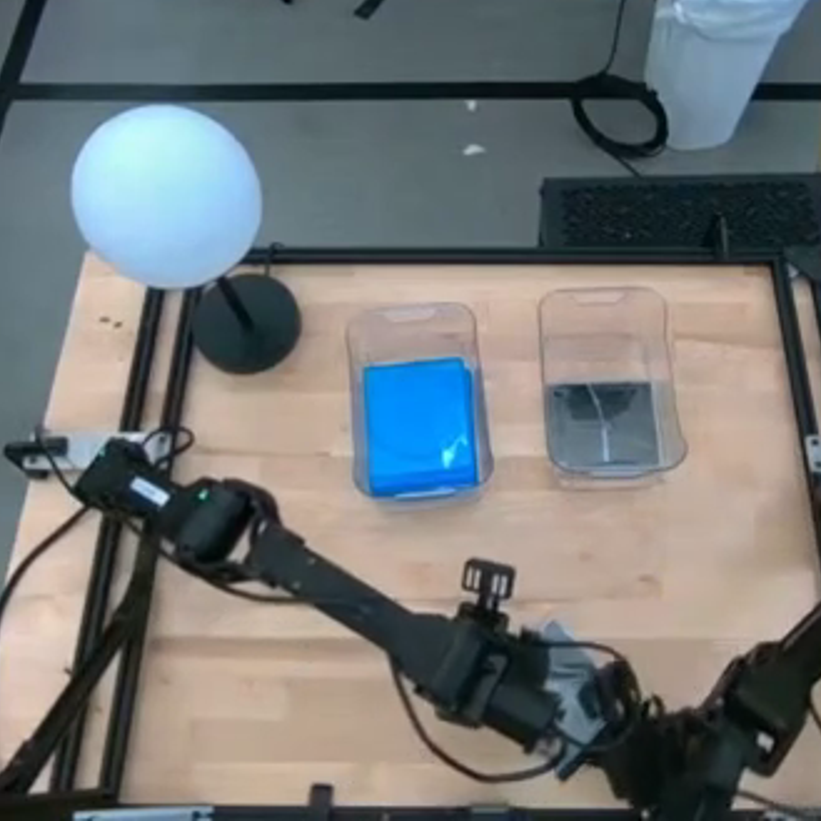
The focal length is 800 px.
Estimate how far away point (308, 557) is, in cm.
68.8
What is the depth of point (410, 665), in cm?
68.5
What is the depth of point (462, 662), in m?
0.69
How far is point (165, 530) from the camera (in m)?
0.74
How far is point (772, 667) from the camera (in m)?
0.72
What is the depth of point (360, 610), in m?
0.69
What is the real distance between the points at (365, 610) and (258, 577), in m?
0.10
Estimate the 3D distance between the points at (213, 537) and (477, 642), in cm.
25.5
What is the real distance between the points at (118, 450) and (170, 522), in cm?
21.3
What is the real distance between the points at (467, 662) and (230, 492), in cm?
26.6
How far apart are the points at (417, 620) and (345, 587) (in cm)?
7.0
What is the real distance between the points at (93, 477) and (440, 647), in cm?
46.6
